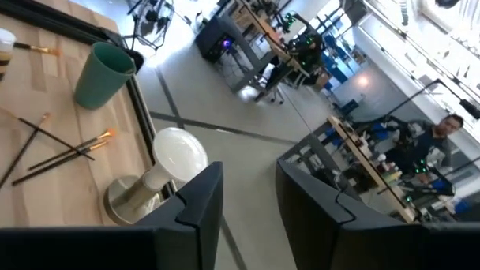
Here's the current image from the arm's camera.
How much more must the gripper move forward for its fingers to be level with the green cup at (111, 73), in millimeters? 376 mm
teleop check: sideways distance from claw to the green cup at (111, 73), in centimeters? Left: 22.8 cm
